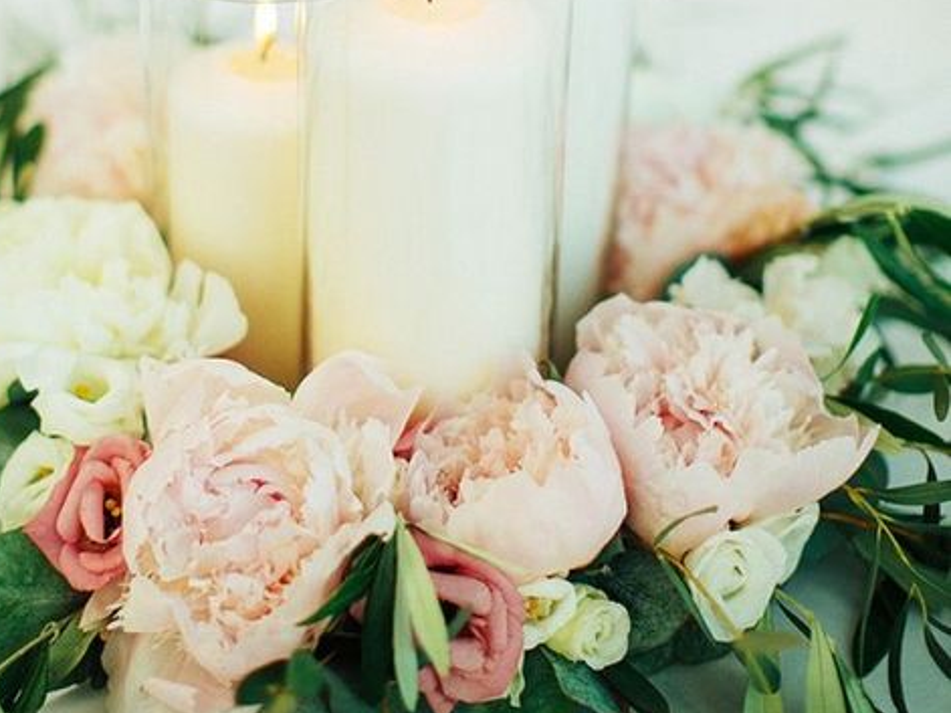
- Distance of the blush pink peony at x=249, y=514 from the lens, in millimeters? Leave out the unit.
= 869
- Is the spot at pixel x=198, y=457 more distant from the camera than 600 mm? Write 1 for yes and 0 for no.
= 1
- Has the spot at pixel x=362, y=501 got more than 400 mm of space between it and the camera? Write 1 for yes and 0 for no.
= 1
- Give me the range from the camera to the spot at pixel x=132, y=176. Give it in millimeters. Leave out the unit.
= 1054
